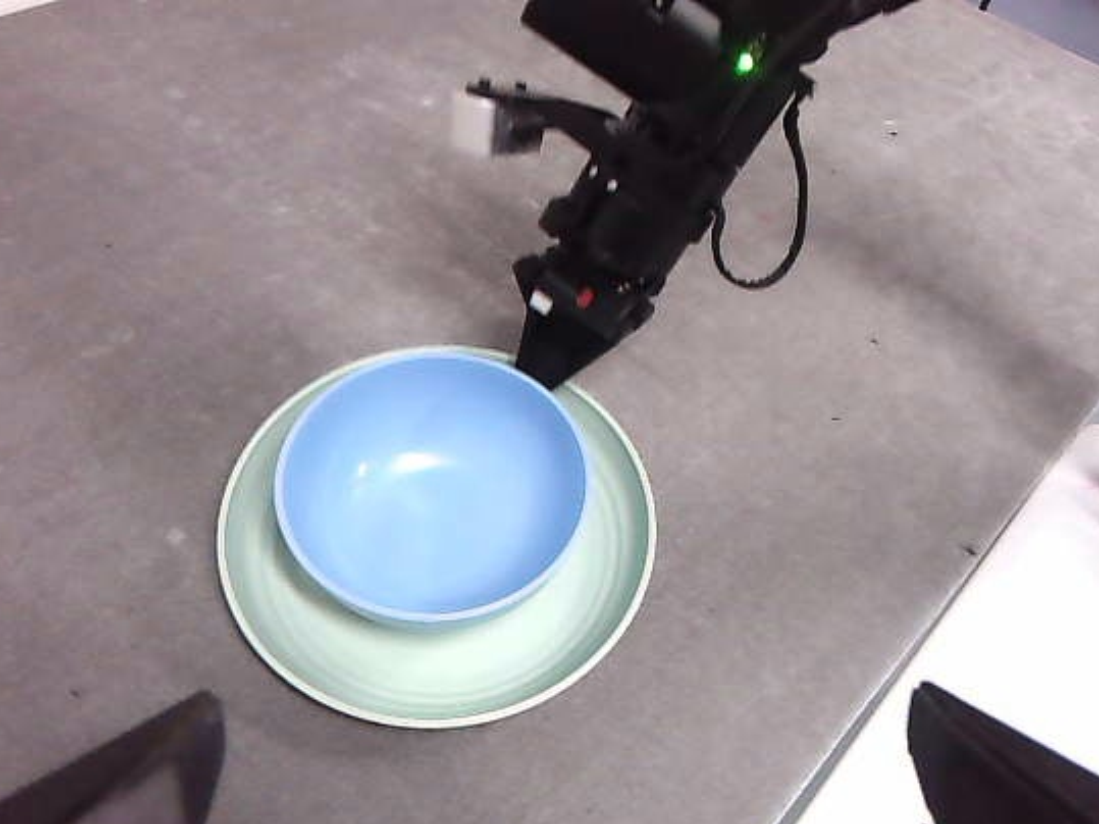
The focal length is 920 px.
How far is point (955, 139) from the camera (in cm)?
76.0
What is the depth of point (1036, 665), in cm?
45.7
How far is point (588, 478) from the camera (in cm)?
44.7
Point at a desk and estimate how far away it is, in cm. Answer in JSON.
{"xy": [107, 243], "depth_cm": 55.9}
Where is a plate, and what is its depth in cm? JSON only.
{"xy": [594, 612], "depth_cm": 43.9}
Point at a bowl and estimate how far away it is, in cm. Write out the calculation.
Pixel: (429, 480)
Edges: (274, 488), (586, 488)
Size in pixels = 586 - 274 = 312 px
True size ≈ 14.4 cm
Depth = focal length · true size / size in pixels = 920 · 14.4 / 312 = 42.5 cm
